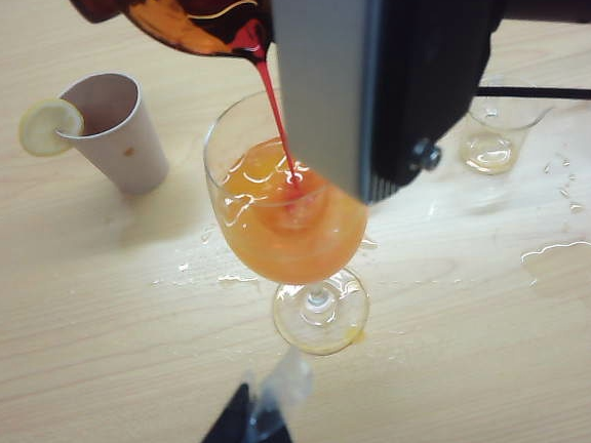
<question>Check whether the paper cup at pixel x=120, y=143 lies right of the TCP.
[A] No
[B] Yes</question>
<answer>A</answer>
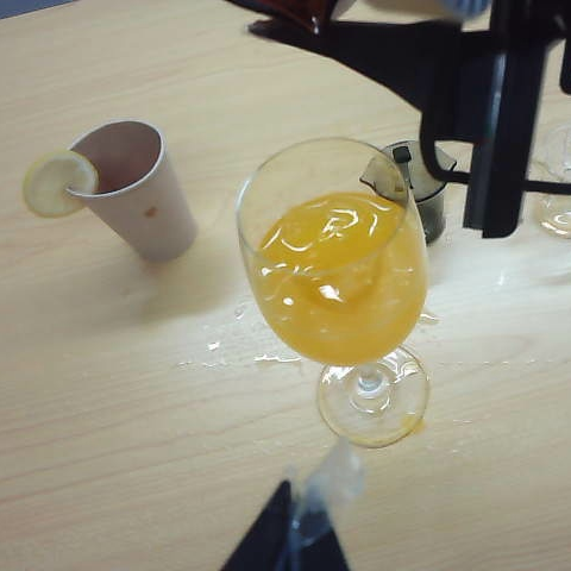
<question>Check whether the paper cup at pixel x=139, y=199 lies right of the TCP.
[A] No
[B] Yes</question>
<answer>A</answer>
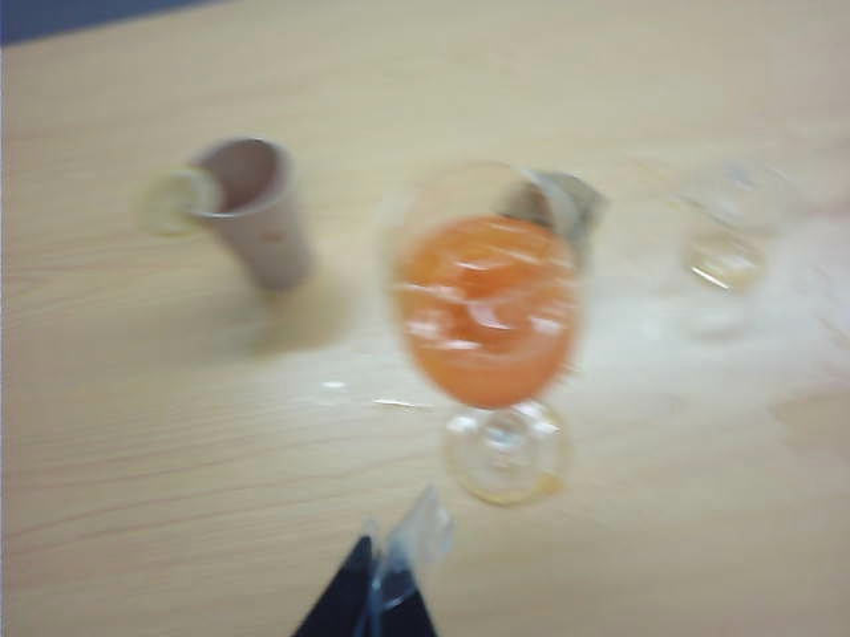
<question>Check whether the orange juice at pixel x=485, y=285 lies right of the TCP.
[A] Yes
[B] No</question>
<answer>A</answer>
